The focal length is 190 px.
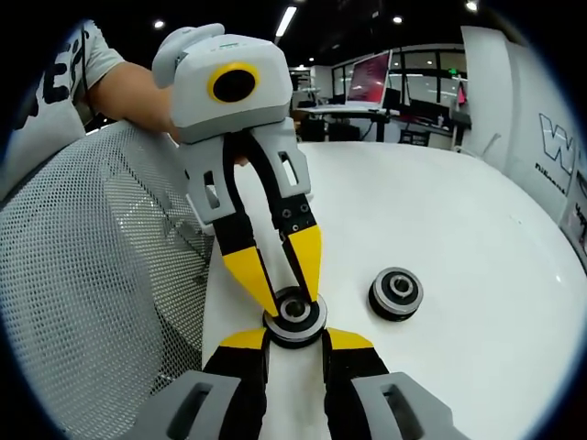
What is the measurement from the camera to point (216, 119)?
0.086 metres

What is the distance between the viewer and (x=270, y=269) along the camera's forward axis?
0.561 feet

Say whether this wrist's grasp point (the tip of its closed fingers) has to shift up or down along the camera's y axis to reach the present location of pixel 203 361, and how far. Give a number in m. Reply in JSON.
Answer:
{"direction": "down", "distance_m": 0.029}

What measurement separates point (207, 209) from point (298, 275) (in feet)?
0.228

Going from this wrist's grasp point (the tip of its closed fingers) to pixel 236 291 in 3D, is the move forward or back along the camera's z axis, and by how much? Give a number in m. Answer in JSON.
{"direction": "forward", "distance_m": 0.028}

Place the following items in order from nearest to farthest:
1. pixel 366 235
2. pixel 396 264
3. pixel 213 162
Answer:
pixel 213 162 < pixel 396 264 < pixel 366 235

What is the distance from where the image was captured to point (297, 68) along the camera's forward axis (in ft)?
11.414

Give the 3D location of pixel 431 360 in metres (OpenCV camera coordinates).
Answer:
(0.098, 0.091, 0.092)

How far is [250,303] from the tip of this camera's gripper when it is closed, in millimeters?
44

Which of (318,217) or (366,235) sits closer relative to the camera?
(366,235)

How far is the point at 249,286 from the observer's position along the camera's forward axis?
0.350ft

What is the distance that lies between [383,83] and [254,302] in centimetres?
68.5

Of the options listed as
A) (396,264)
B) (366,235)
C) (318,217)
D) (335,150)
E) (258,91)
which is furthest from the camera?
(335,150)

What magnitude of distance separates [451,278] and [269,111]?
0.211m

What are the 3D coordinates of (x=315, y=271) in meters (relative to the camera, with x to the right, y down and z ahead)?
(0.012, 0.023, 0.117)

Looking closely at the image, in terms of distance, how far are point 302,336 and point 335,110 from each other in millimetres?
613

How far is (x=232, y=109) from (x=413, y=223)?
0.749 feet

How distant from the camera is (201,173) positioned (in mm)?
103

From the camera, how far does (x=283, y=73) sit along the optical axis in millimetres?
81

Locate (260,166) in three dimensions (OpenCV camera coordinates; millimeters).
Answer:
(-24, -46, 125)

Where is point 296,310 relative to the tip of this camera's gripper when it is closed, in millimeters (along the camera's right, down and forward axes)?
(-3, -13, -8)

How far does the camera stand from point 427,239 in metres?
0.188

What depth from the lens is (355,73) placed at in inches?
24.00

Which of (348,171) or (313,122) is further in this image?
(313,122)

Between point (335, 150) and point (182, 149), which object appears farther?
point (335, 150)

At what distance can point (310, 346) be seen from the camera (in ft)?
0.379

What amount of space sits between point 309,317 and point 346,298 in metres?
0.043
